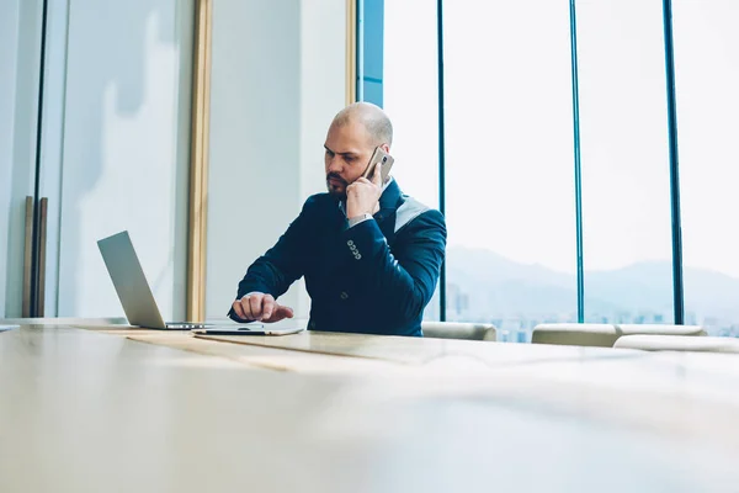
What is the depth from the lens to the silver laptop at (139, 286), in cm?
158.0
